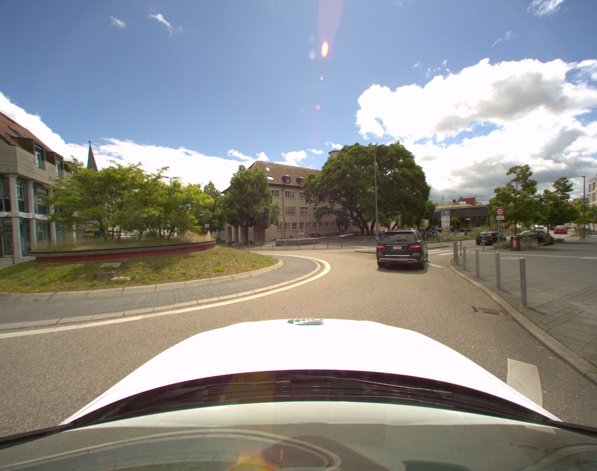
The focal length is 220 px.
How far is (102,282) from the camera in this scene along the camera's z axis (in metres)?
6.70

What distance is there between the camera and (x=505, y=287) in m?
5.81

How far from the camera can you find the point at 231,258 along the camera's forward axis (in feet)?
32.7

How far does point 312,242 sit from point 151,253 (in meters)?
21.4

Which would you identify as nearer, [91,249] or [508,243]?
[91,249]

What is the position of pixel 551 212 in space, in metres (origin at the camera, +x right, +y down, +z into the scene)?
(29.56, -2.59, 26.48)

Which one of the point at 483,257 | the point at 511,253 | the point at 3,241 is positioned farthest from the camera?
the point at 3,241

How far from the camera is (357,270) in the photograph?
9.47m

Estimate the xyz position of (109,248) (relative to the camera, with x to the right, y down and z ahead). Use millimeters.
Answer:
(-6957, 525, 8035)

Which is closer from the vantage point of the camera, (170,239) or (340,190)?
(170,239)

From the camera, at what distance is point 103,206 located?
9653 mm

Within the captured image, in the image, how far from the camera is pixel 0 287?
643 centimetres

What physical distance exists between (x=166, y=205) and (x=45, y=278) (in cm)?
429

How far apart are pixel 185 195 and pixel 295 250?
1508cm

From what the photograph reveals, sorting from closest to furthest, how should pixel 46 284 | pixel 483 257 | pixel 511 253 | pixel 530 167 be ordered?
pixel 46 284
pixel 483 257
pixel 511 253
pixel 530 167

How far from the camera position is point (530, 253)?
13.5 metres

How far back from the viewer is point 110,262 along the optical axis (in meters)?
7.78

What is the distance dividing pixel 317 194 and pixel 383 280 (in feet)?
106

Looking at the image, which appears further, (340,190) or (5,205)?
(340,190)

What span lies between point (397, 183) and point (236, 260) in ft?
100

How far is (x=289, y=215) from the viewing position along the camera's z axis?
48.3m

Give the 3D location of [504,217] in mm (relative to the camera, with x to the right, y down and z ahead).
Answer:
(15052, -1251, 16652)

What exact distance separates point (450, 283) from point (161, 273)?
9.23 metres
